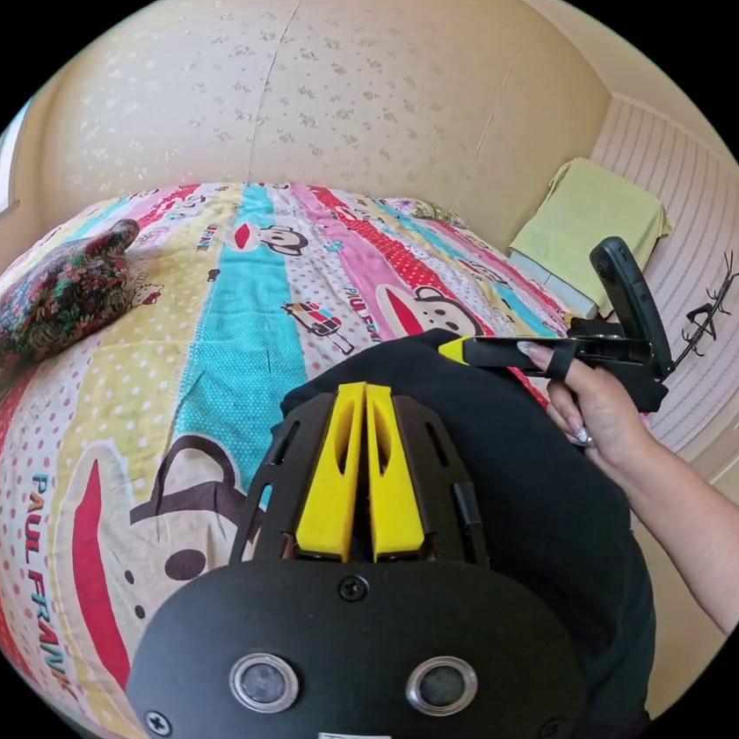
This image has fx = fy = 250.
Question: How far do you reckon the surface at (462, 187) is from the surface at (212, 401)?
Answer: Looks like 1.987 metres.

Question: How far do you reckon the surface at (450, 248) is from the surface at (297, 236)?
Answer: Looks like 0.638 metres.

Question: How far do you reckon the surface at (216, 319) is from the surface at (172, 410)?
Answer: Looks like 0.137 metres.

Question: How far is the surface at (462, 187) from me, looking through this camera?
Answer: 1.431 metres, roughly.

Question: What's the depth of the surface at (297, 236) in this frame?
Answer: The camera is 0.517 metres from the surface at (297, 236).

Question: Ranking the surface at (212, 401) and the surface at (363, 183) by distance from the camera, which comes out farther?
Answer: It's the surface at (363, 183).

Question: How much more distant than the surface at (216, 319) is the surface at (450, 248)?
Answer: 0.645 metres more distance.

